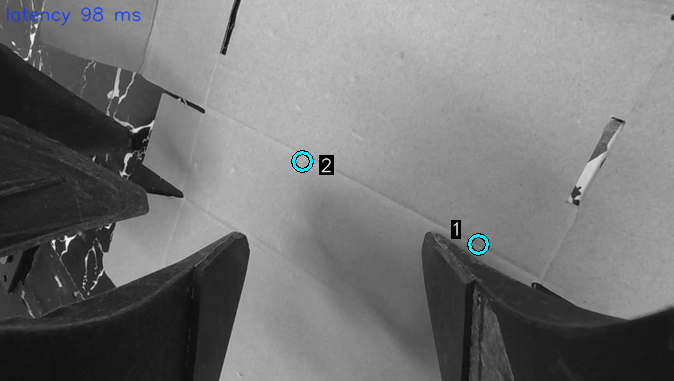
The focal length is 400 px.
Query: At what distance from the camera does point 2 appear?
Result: I'd estimate 0.185 metres.
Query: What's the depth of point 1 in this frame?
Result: Roughly 0.146 metres from the viewpoint.
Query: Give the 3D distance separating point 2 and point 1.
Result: That's roughly 0.086 metres.
